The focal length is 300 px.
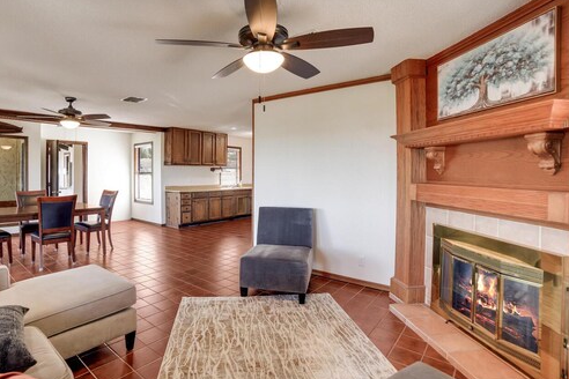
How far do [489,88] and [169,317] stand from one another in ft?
10.3

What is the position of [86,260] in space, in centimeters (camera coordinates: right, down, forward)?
(-291, 103, 412)

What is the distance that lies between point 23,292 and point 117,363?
0.78 m

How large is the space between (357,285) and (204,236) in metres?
3.47

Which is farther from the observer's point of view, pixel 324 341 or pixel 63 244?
pixel 63 244

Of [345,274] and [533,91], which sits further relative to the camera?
[345,274]

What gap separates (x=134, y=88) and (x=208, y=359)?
10.5ft

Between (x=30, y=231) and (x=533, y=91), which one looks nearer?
(x=533, y=91)

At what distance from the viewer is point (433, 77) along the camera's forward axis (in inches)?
111

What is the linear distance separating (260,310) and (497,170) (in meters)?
2.22

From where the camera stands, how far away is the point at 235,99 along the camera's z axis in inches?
170

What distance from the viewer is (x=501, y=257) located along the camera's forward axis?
7.22ft

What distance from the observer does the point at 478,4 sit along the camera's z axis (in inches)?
76.7

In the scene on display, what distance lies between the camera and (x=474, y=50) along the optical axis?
7.73 ft

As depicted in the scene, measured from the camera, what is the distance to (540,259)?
1.98 m

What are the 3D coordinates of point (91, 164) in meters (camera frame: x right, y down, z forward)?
(-4.66, -0.60, 6.72)

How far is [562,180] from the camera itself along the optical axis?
1843 mm

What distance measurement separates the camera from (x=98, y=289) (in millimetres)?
1967

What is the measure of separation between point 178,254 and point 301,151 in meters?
2.54

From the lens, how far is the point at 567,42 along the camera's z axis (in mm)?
1786

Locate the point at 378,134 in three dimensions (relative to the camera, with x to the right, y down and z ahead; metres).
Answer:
(1.01, -0.61, 3.36)

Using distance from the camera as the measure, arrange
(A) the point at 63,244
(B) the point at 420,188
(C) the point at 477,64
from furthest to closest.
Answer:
(A) the point at 63,244 > (B) the point at 420,188 > (C) the point at 477,64

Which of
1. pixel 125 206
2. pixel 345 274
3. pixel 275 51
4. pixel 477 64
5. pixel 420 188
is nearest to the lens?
pixel 275 51
